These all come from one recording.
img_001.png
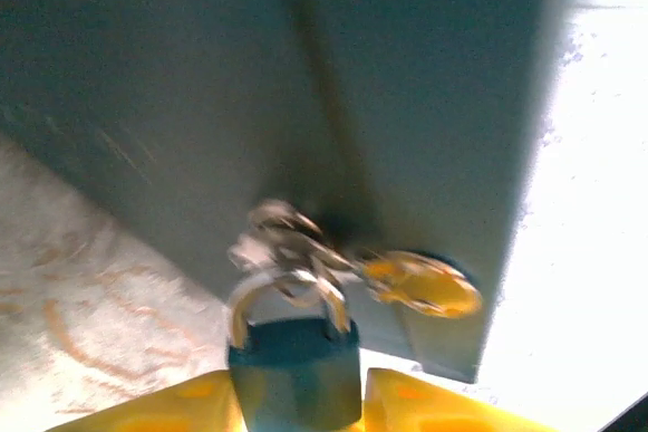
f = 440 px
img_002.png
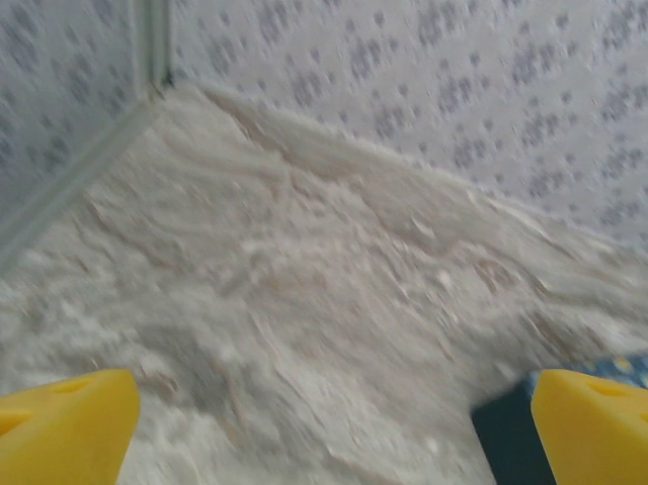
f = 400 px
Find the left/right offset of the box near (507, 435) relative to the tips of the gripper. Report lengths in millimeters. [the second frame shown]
right 131

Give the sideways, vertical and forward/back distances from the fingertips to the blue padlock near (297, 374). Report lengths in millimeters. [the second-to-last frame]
left 1, up 13, back 8

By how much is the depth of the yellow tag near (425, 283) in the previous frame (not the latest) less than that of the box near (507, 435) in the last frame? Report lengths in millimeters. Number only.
218

